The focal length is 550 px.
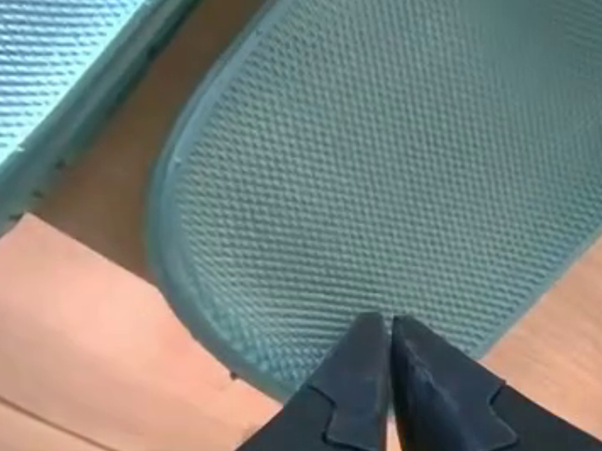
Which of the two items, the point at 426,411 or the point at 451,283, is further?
the point at 451,283

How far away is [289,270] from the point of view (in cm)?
11.1

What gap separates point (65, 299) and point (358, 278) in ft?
0.61

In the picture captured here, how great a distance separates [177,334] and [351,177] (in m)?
0.18

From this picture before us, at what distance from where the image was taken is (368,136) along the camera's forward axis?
0.379ft

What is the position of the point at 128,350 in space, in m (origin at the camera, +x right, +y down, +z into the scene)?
(-0.080, 0.058, 0.263)

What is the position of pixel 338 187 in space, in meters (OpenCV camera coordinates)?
(0.008, -0.008, 0.114)

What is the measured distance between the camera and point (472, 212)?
4.75 inches

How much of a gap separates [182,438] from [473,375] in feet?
0.75

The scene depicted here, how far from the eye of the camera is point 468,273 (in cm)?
12.1

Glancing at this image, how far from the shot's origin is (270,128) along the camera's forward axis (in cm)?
11.0

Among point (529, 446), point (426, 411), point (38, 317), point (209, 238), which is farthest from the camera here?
point (38, 317)

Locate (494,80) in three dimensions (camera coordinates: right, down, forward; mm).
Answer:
(43, -32, 121)

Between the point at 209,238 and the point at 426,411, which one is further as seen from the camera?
the point at 209,238

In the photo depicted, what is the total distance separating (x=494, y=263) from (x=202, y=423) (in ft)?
0.65

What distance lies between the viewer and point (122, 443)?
26.6 centimetres

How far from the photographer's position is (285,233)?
0.11m

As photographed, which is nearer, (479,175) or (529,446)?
(529,446)

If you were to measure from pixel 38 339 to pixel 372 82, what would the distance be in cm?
20.9

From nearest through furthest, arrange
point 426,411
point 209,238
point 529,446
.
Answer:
point 529,446 → point 426,411 → point 209,238

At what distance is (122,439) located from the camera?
26.6cm

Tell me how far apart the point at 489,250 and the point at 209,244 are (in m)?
0.06

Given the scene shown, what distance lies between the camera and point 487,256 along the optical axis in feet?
0.40
